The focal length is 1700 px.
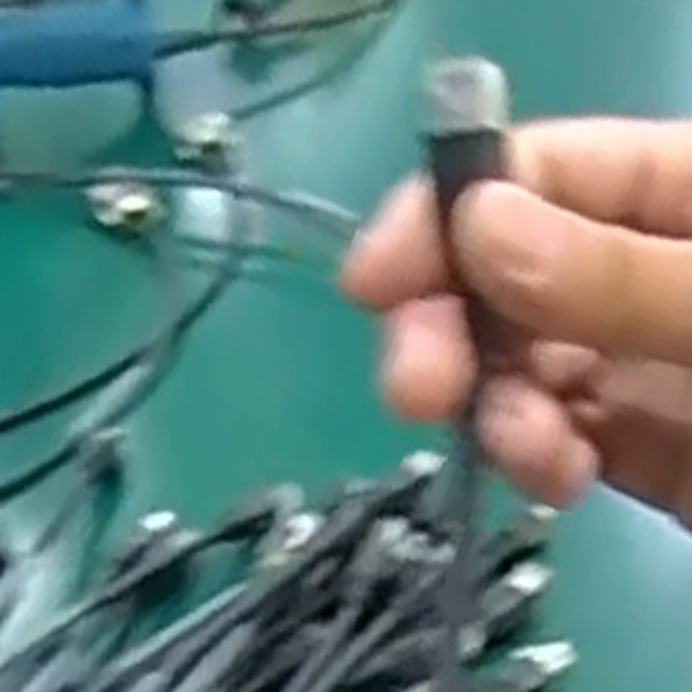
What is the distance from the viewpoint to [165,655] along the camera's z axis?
545 mm

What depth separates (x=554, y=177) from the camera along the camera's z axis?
1.081 ft

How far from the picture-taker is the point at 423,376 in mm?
309

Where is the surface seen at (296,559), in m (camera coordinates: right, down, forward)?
(-0.017, 0.075, 0.599)

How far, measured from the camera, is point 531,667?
557 millimetres

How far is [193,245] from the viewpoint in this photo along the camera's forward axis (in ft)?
3.169

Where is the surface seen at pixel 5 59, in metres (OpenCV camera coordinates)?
(-0.208, -0.175, 1.093)

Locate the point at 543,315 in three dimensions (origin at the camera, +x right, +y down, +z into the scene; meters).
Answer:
(0.036, -0.006, 0.308)

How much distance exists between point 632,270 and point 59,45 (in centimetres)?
85.4

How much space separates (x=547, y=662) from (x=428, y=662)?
0.134ft

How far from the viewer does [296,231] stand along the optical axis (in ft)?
3.107

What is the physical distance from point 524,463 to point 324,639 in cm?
27.1

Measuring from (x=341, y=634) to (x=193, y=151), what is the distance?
0.527 m

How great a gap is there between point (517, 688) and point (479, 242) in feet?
0.937

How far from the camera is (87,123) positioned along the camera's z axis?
1.124m

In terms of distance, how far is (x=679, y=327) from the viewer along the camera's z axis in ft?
1.005

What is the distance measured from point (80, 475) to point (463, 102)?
43.2 cm

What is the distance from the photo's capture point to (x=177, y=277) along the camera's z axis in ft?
3.213
